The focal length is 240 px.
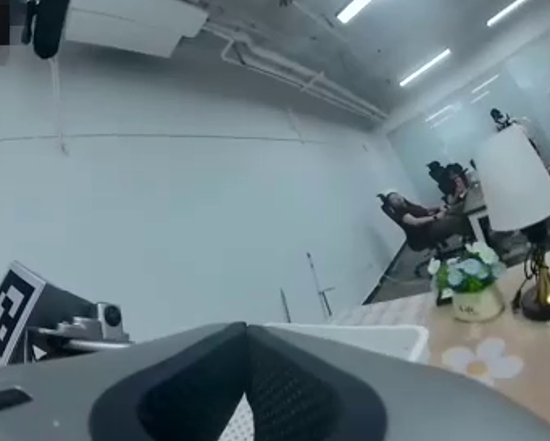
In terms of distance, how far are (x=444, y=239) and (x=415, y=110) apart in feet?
10.83

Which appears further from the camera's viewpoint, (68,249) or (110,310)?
(68,249)

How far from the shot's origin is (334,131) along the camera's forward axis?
347.0cm

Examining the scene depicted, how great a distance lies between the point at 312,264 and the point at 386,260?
5.063 feet

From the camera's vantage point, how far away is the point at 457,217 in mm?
2190

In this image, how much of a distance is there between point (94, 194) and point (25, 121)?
0.64 m

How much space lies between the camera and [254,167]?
202.8cm

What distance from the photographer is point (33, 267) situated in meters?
0.81

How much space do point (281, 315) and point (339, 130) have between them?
9.787 feet

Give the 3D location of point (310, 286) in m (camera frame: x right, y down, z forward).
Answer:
(0.298, 0.550, 2.011)

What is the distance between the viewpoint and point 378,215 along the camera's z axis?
3.43 meters

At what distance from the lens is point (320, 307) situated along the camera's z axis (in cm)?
201.5

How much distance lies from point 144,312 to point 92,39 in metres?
1.79

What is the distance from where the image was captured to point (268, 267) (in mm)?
1781

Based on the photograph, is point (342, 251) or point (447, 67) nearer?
point (342, 251)

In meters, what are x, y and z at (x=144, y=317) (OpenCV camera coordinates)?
(-0.655, 0.512, 1.111)

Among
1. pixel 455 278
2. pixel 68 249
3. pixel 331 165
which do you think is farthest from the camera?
pixel 331 165

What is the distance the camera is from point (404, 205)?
269.7cm

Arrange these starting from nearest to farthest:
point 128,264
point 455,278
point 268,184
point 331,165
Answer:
point 455,278
point 128,264
point 268,184
point 331,165

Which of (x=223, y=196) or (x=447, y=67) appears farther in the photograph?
(x=447, y=67)

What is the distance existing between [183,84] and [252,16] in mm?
1136

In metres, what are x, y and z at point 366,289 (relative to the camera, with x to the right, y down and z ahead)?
(1.012, 0.767, 2.608)

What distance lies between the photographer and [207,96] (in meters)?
1.95
